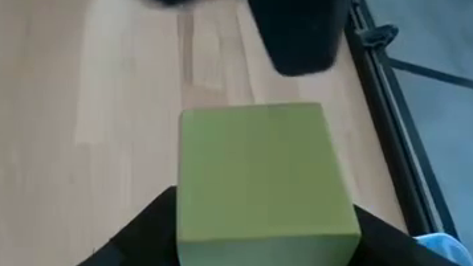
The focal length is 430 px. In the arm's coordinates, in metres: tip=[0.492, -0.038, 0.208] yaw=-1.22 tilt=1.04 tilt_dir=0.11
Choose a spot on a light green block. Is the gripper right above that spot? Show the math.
Light green block: pixel (266, 220)
Spot straight below the gripper: (243, 220)
Error right in the picture ≈ -0.013 m (measured in the arm's xy plane; from this camera angle, the point appears right of the landing spot)
Error up in the picture ≈ -0.017 m
Picture right, in the arm's axes = (cos(yaw), sin(yaw)) = (cos(-1.22), sin(-1.22)) = (0.344, -0.939)
Picture up, in the arm's axes = (-sin(yaw), cos(yaw)) = (0.939, 0.344)
Move = error right × picture right + error up × picture up = -0.013 × (0.344, -0.939) + (-0.017) × (0.939, 0.344) = (-0.020, 0.006) m
Goal = tip + move = (0.492, -0.038) + (-0.020, 0.006) = (0.472, -0.032) m
Length of the move = √((-0.020)² + 0.006²) = 0.021 m
Lined up (within 0.02 m)? 0.021 ≥ 0.02, so no
